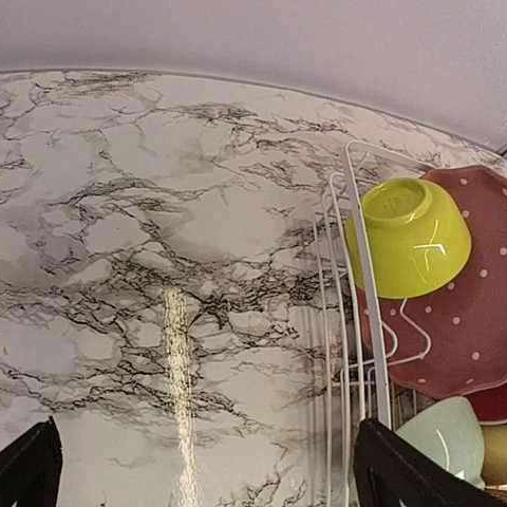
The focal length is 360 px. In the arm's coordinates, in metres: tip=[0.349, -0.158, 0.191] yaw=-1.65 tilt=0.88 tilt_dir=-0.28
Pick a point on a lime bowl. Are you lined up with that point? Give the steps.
Lime bowl: at (415, 226)
Where the gripper would land if it went straight down: (154, 426)
Gap right in the image ≈ 0.162 m
Gap up in the image ≈ 0.120 m
Image right, in the arm's axes = (cos(yaw), sin(yaw)) = (cos(-1.65), sin(-1.65)) = (-0.079, -0.997)
Image up, in the arm's axes = (-sin(yaw), cos(yaw)) = (0.997, -0.079)
Move = gap right * image right + gap up * image up = 0.162 * (-0.079, -0.997) + 0.120 * (0.997, -0.079) = (0.107, -0.171) m
New position = tip + move = (0.349, -0.158) + (0.107, -0.171) = (0.456, -0.329) m
Distance to move = sqrt(0.107^2 + (-0.171)^2) = 0.202 m
Lined up (within 0.02 m)? 0.202 >= 0.02, so no
